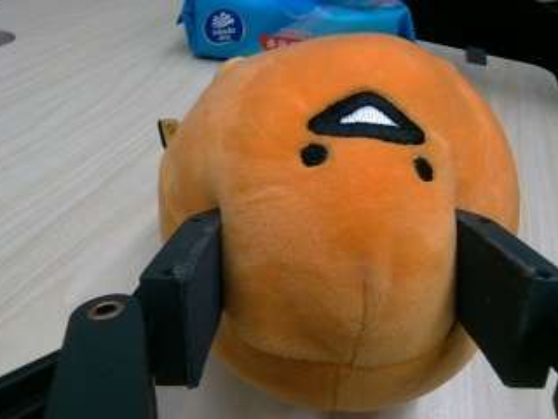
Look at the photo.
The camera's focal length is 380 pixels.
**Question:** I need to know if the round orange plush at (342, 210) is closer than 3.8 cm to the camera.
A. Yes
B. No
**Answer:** B. No

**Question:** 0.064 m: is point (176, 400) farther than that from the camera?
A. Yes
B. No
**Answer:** A. Yes

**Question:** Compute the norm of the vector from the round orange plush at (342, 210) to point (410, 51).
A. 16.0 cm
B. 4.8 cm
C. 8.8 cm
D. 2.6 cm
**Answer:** B. 4.8 cm

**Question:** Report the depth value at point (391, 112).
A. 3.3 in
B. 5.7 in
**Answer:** A. 3.3 in

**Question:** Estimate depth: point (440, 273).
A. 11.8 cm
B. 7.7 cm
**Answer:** B. 7.7 cm

